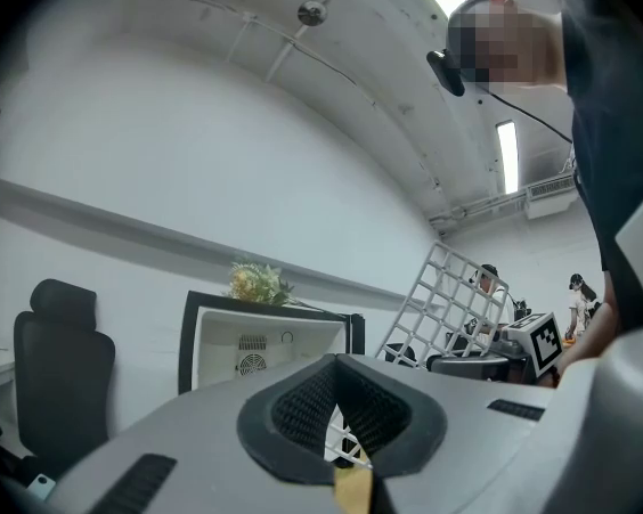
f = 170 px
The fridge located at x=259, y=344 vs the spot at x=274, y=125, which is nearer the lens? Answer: The fridge located at x=259, y=344
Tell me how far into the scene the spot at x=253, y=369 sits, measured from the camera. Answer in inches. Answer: 18.4 in
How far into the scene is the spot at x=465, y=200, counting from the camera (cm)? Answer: 245.6 cm
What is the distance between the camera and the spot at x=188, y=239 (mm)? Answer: 749 mm
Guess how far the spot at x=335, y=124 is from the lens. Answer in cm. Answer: 171.8 cm
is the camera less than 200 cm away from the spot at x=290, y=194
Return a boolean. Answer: True
